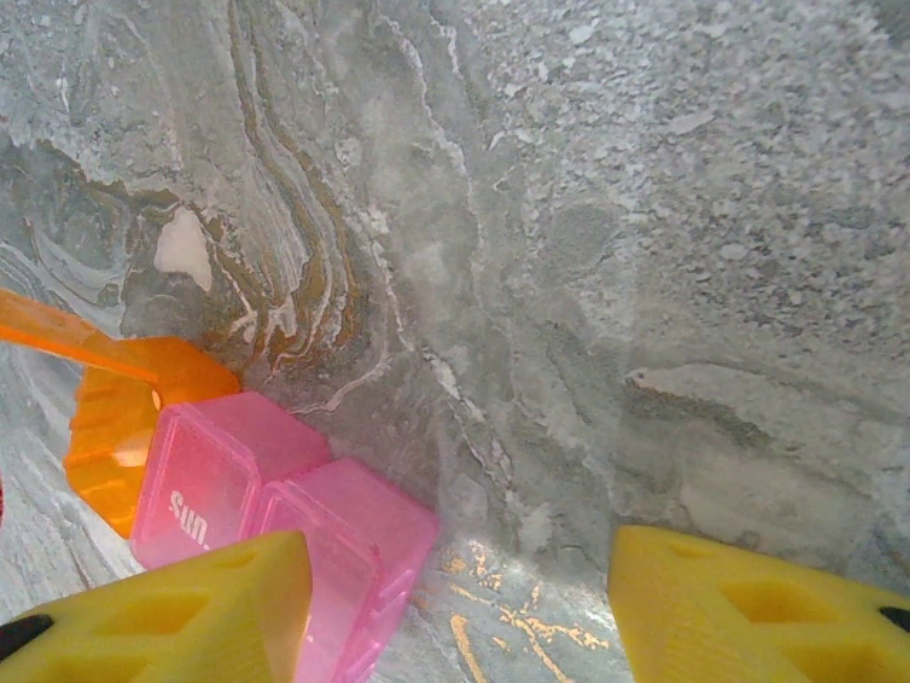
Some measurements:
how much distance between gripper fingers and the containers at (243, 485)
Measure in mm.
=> 41 mm
